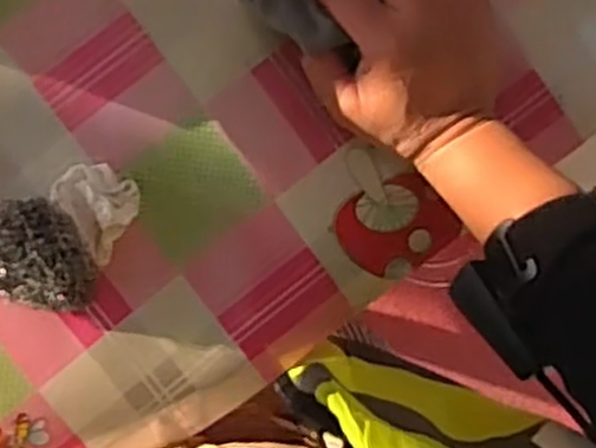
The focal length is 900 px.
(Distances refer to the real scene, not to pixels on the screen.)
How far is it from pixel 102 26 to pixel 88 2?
1.5 cm

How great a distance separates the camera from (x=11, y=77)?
0.488m

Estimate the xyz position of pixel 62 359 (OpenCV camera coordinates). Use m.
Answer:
(-0.131, 0.075, 0.491)

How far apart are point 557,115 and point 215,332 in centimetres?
24.0

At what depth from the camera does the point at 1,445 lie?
48.1 cm

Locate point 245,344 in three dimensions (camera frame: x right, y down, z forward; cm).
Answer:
(-3.1, 7.1, 53.0)

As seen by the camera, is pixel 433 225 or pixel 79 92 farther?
pixel 433 225

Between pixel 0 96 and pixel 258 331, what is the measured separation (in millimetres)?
198

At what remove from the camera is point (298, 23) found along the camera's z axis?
0.483 meters

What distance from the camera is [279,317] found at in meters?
0.533

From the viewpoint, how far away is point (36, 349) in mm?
486

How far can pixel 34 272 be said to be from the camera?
0.461 meters

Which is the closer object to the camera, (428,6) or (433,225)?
(428,6)

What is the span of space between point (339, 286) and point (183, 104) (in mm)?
140

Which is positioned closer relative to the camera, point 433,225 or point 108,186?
point 108,186

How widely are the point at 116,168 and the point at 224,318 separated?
4.19 inches

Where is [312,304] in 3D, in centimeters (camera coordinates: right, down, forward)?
(0.9, 4.8, 53.7)

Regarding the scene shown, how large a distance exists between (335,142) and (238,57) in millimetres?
74

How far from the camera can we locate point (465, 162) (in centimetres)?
48.9

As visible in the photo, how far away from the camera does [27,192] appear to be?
49.2 cm

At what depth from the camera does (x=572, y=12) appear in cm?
54.9
